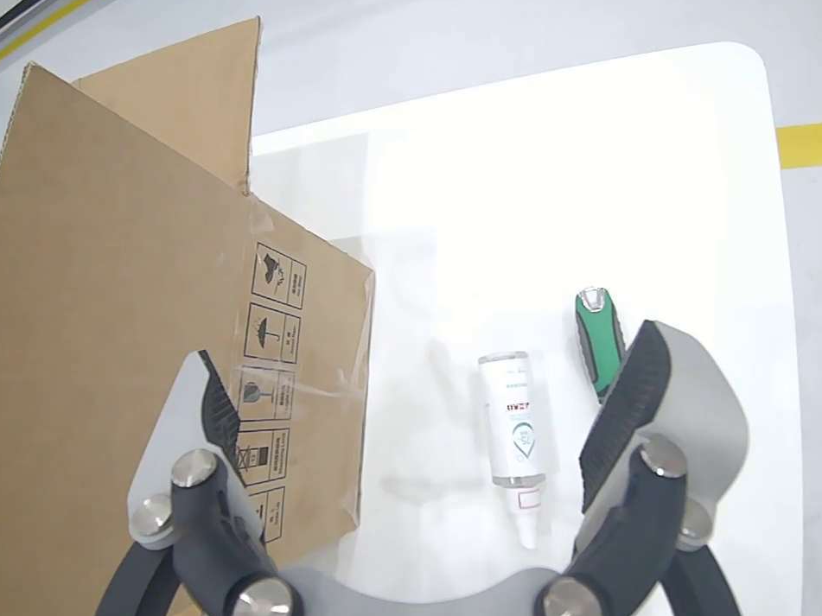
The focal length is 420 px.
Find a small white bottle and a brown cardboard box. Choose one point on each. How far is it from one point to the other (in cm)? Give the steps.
Small white bottle: pixel (506, 373), depth: about 31.1 cm
Brown cardboard box: pixel (118, 259), depth: about 17.6 cm
Gap in the image plane: about 20.0 cm
Depth gap = 31.1 - 17.6 = 13.5 cm
Distance = sqrt(gap in the image plane^2 + depth gap^2) = sqrt(20.0^2 + 13.5^2) = 24.1 cm
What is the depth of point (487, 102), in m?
0.38
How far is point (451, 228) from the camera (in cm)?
37.6
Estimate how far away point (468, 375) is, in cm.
35.0
